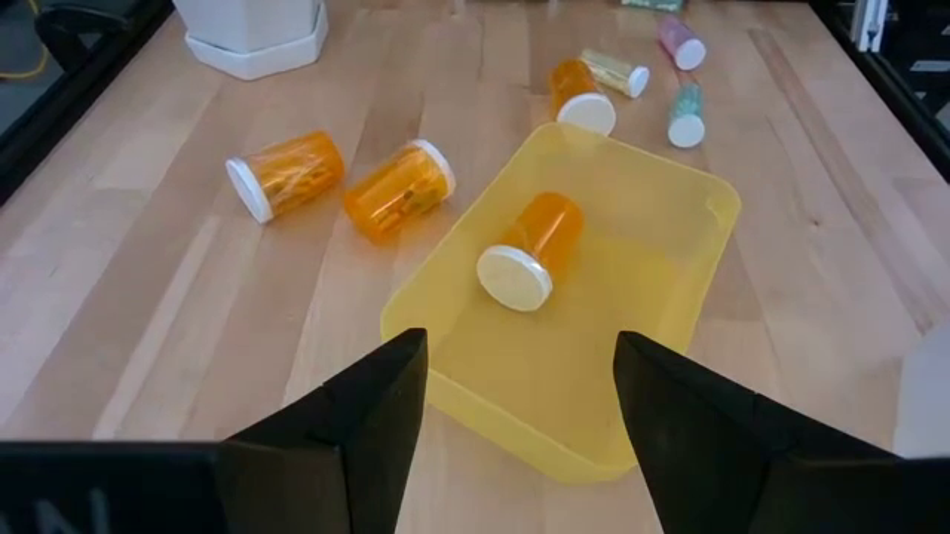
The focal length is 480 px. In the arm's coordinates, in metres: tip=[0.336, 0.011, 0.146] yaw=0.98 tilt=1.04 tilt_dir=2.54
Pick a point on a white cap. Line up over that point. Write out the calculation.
White cap: pixel (512, 275)
Where the gripper would land: (493, 519)
Gap right in the picture ~ 0.011 m
Gap up in the picture ~ 0.120 m
Picture right, in the arm's axes = (cos(yaw), sin(yaw)) = (cos(0.98), sin(0.98)) = (0.557, 0.830)
Picture up, in the arm's axes = (-sin(yaw), cos(yaw)) = (-0.830, 0.557)
Move = gap right * picture right + gap up * picture up = 0.011 * (0.557, 0.830) + 0.120 * (-0.830, 0.557) = (-0.093, 0.076) m
New position = tip + move = (0.336, 0.011) + (-0.093, 0.076) = (0.243, 0.087) m
Length of the move = sqrt((-0.093)**2 + 0.076**2) = 0.120 m
Lined up before moving (within 0.02 m)? 0.120 >= 0.02, so no
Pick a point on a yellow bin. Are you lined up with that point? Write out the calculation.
Yellow bin: pixel (520, 364)
Where the gripper would land: (493, 519)
Gap right in the picture ~ 0.016 m
Gap up in the picture ~ 0.082 m
Picture right, in the arm's axes = (cos(yaw), sin(yaw)) = (cos(0.98), sin(0.98)) = (0.557, 0.830)
Picture up, in the arm's axes = (-sin(yaw), cos(yaw)) = (-0.830, 0.557)
Move = gap right * picture right + gap up * picture up = 0.016 * (0.557, 0.830) + 0.082 * (-0.830, 0.557) = (-0.059, 0.059) m
New position = tip + move = (0.336, 0.011) + (-0.059, 0.059) = (0.277, 0.070) m
Length of the move = sqrt((-0.059)**2 + 0.059**2) = 0.083 m
Lined up (within 0.02 m)? 0.083 >= 0.02, so no
